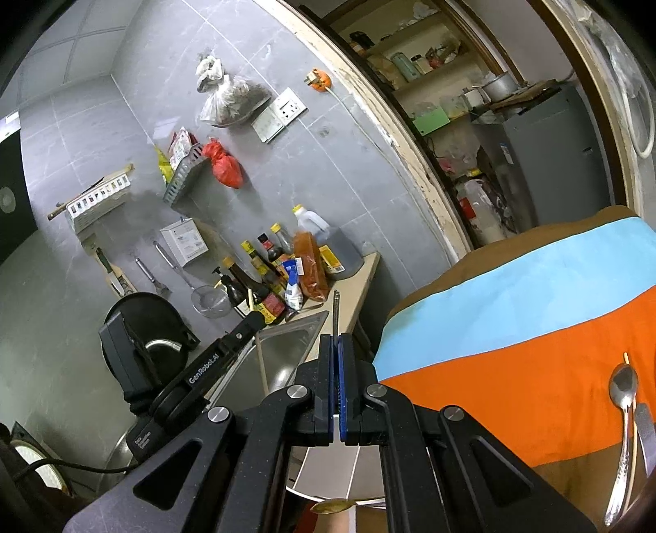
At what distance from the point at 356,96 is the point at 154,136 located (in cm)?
87.7

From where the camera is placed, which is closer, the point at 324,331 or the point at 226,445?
the point at 226,445

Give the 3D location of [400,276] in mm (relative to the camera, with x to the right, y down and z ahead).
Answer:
(227, -1, 791)

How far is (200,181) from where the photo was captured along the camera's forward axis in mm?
839

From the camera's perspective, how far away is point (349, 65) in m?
0.495

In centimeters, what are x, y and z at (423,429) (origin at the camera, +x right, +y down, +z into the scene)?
(2.9, 4.8, 6.4)

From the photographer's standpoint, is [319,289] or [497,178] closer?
[319,289]

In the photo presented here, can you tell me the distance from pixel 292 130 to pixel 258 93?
15.1cm

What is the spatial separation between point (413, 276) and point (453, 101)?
1.492m

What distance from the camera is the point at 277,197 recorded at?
77.6cm

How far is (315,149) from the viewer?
0.640 metres

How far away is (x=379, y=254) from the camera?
76.1 centimetres

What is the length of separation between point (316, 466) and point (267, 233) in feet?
2.621

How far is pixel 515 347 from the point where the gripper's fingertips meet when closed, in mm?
249

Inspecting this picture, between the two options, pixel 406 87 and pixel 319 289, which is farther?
pixel 406 87

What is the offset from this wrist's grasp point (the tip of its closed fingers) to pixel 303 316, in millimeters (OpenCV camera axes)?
(-77, 80, 596)

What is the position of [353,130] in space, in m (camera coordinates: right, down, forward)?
(0.061, -0.379, 0.577)

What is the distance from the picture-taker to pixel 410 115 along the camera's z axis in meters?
1.506

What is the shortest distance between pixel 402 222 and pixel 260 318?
0.554 metres

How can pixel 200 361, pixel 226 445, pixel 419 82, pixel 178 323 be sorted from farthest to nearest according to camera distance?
1. pixel 419 82
2. pixel 178 323
3. pixel 200 361
4. pixel 226 445

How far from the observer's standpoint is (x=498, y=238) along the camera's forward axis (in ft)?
4.513

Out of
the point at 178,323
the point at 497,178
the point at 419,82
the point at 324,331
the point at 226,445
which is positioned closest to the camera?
the point at 226,445

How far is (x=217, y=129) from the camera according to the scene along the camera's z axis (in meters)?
0.685

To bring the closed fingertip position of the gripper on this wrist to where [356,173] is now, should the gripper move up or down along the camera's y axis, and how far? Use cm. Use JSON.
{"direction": "up", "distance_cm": 31.7}

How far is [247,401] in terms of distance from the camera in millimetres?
699

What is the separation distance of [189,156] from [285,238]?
0.447 meters

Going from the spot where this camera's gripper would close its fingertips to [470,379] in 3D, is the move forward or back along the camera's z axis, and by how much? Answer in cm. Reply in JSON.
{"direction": "forward", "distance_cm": 11.9}
